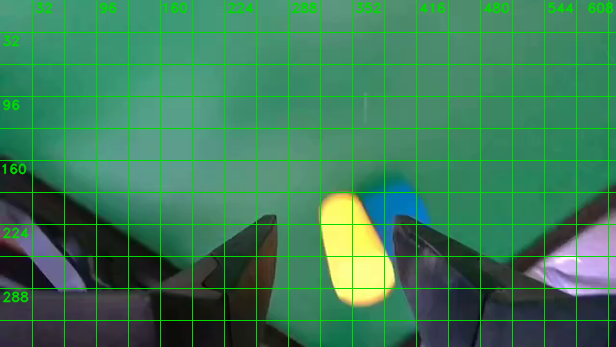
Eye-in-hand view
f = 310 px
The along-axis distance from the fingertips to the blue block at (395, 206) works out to 7 cm.
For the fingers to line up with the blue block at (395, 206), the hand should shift 4 cm right.
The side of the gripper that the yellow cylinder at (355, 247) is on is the right.
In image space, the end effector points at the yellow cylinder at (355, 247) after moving down.
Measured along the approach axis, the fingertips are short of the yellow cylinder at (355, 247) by 3 cm.
